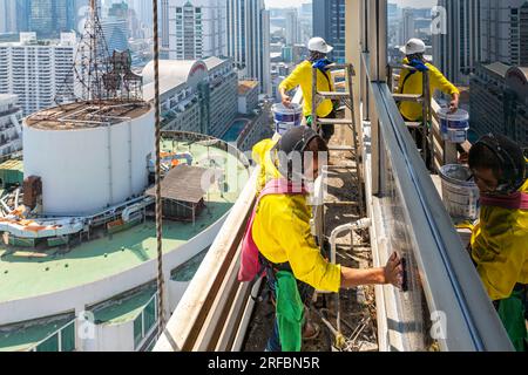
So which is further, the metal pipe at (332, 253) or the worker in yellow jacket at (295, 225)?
metal pipe
